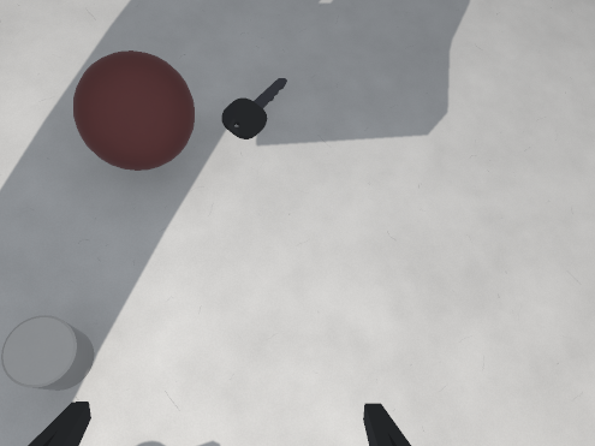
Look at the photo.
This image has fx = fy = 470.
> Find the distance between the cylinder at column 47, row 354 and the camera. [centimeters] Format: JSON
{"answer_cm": 19.9}
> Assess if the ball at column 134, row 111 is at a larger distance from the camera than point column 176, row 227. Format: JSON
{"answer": false}
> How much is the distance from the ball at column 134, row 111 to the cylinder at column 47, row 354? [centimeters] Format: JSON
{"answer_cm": 11.9}
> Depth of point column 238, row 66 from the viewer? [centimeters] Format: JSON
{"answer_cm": 32.2}
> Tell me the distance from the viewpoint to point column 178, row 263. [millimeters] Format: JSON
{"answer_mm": 264}
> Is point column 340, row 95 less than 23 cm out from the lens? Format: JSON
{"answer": false}
